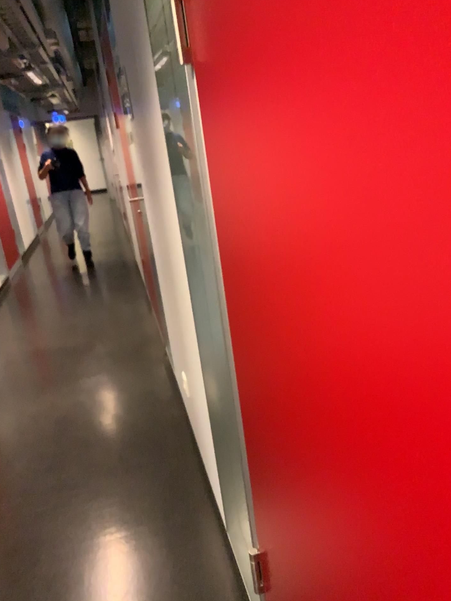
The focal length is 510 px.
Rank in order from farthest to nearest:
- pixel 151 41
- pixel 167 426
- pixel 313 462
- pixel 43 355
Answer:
pixel 43 355, pixel 167 426, pixel 151 41, pixel 313 462

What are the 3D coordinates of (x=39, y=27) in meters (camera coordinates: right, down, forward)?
(-1.27, -1.87, 3.46)

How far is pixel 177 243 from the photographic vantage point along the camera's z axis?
1.79 metres

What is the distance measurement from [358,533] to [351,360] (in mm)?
194

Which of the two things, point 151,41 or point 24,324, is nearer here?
point 151,41

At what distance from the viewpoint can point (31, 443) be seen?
264 cm

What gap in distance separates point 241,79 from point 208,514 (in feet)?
5.78

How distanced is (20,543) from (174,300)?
1.10m

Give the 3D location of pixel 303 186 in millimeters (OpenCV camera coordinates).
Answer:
(74, -108, 483)

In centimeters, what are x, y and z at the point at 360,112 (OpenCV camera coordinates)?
(9, -13, 35)

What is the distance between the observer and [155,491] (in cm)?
215

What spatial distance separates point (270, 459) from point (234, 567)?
1.05 metres

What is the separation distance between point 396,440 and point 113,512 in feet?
6.29

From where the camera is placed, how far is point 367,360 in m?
0.42

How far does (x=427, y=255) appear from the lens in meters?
0.30

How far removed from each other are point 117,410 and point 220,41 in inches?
96.2

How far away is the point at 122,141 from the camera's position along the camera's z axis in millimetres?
3912

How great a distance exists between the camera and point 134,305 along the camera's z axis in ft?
15.6

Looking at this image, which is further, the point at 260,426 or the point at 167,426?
the point at 167,426

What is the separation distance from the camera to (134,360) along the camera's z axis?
3.48m

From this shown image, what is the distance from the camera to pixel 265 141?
56cm

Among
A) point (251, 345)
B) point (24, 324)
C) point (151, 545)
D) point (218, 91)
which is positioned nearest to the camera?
point (218, 91)

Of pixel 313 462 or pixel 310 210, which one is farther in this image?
pixel 313 462
